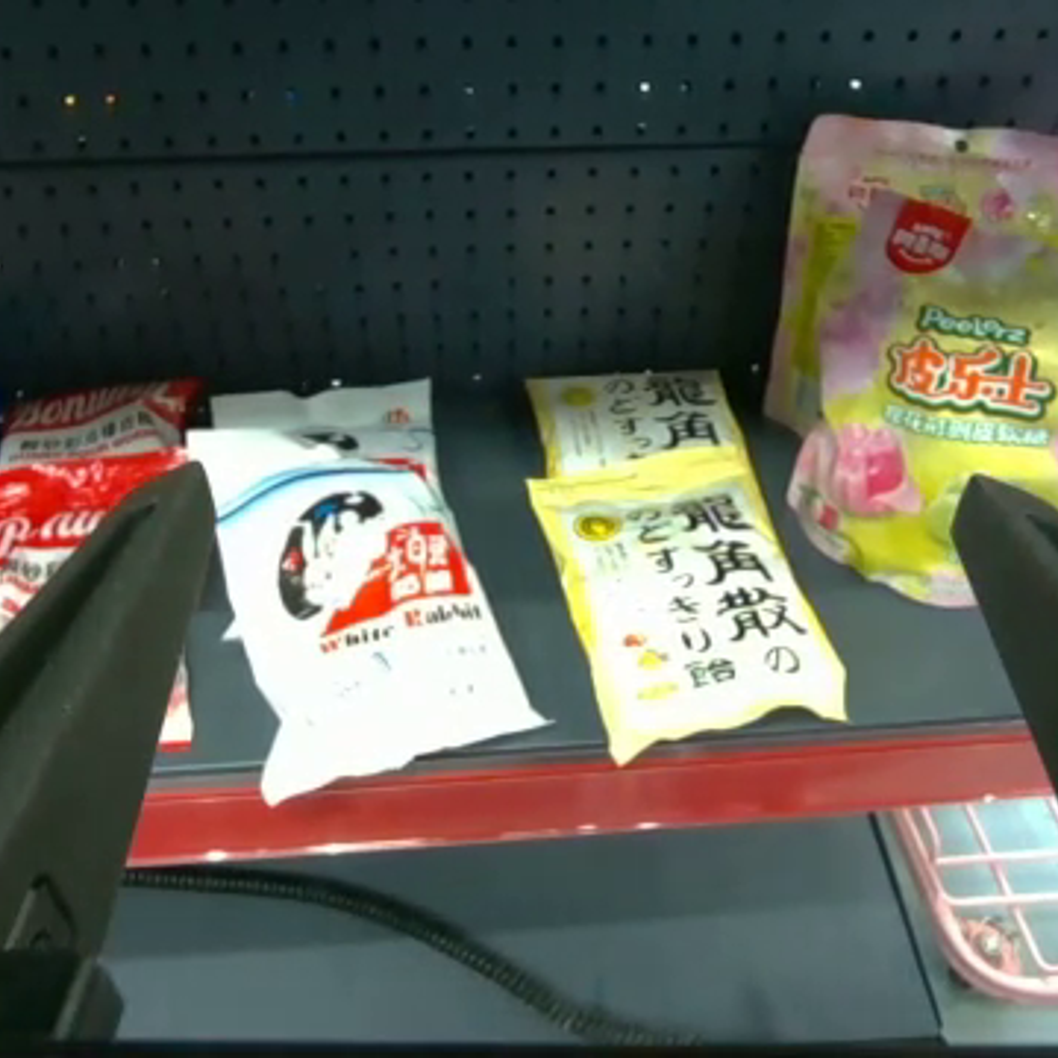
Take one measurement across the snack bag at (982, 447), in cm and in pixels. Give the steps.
True size: about 18.7 cm
Endpoints: (931, 600), (1051, 247)
Size in pixels = sqrt((1051 - 931)^2 + (600 - 247)^2) = 373 px
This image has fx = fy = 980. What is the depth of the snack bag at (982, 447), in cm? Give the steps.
Depth = focal length * true size / size in pixels = 980 * 18.7 / 373 = 49.1 cm
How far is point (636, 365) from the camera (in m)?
0.647
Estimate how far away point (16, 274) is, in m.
0.567
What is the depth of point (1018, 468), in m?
0.475
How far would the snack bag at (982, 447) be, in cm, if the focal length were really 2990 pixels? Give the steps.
Depth = focal length * true size / size in pixels = 2990 * 18.7 / 373 = 149.9 cm
